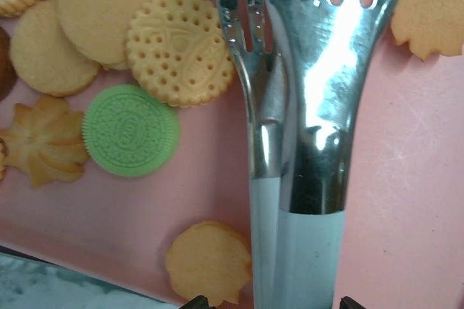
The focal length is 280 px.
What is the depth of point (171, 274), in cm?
12.8
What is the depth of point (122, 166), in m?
0.131
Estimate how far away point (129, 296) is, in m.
0.139
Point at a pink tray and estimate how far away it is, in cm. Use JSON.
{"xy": [445, 199], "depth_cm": 13.9}
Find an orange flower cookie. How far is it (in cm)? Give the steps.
Pixel: (49, 156)
Edge pixels: (37, 100), (50, 182)
Span in the image = sqrt((50 - 37)^2 + (182 - 100)^2) = 83 px
Real span ≈ 3.8 cm
Distance = focal length * real span / span in the image = 280 * 3.8 / 83 = 12.8 cm
